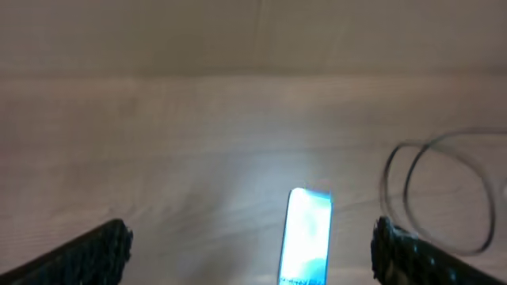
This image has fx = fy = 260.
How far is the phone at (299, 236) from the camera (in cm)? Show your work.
Actual size ≈ 7.6 cm
Edges: (283, 235), (328, 239)
Size in pixels = √((328 − 283)² + (239 − 235)²) = 45 px
Depth = focal length × actual size / size in pixels = 260 × 7.6 / 45 = 43.9 cm
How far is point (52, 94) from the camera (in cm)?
47.8
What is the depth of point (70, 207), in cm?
41.9
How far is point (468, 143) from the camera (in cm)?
52.1
